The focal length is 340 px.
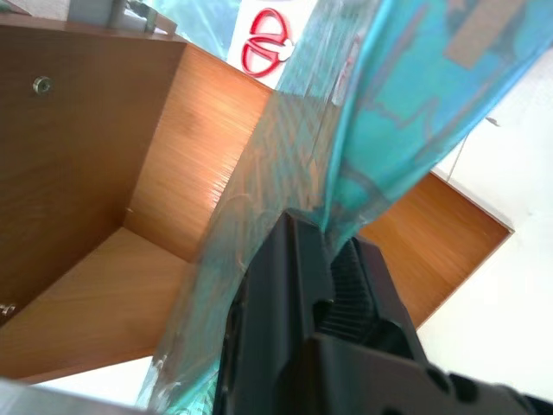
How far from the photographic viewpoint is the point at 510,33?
0.08 meters

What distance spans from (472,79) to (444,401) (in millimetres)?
76

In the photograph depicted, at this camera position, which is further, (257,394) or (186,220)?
(186,220)

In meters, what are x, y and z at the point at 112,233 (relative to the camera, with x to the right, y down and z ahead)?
(-0.211, 0.031, 0.437)

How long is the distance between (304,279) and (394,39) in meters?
0.06

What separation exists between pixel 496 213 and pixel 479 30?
0.19 meters

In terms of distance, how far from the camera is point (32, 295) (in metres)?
0.31

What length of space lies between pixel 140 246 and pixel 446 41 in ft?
1.44

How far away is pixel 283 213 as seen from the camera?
0.262 ft

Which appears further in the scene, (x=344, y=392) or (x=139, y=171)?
(x=139, y=171)

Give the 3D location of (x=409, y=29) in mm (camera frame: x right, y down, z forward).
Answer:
(32, -42, 80)

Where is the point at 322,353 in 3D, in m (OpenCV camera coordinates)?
(0.007, 0.021, 0.049)

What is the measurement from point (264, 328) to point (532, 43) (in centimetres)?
9.2

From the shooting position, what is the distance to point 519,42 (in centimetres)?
8.2

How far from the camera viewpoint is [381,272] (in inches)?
2.99

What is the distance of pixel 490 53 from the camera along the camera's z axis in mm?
82

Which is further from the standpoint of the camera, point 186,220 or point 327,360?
point 186,220

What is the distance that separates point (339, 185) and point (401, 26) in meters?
0.04

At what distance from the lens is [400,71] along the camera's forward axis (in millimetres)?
84

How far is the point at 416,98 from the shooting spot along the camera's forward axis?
88mm

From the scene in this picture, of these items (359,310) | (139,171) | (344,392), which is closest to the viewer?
(344,392)

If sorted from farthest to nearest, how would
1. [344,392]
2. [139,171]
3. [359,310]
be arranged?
[139,171] → [359,310] → [344,392]

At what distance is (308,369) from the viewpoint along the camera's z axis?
49mm
